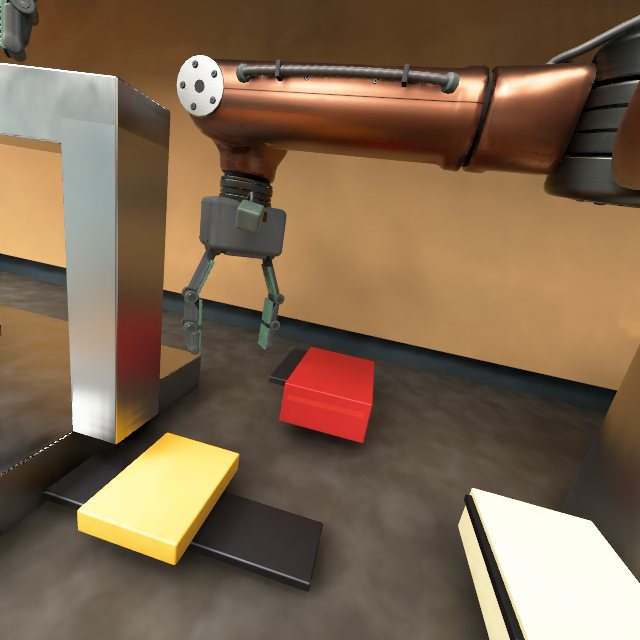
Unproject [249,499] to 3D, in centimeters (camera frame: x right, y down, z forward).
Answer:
(-7.7, 19.6, 33.5)

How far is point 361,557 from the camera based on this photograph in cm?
29.4

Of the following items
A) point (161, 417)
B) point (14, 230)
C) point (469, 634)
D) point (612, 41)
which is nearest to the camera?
point (612, 41)

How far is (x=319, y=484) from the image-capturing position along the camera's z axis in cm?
37.2

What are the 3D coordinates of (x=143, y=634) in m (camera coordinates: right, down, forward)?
(-0.124, 0.220, 0.215)

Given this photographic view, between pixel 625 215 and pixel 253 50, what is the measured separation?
0.816 metres

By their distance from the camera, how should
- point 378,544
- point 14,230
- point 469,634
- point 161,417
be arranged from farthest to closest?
point 14,230 → point 161,417 → point 378,544 → point 469,634

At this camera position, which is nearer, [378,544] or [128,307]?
[128,307]

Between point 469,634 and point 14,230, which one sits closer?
point 469,634

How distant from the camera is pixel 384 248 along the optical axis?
26.99 inches

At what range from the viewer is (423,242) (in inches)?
26.27

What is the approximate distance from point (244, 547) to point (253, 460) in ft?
0.410

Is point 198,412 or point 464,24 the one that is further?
point 464,24

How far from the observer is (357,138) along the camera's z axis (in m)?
0.258

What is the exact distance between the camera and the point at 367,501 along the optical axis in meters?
0.360

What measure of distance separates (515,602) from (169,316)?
883mm

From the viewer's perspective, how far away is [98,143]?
0.230m

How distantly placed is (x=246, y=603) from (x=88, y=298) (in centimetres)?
28.2

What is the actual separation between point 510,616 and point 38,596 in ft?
1.091

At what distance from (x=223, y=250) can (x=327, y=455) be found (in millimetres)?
304

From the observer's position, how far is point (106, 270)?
0.833ft

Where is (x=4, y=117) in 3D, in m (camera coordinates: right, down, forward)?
(-0.247, -0.159, 0.240)

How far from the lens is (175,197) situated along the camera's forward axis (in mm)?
751
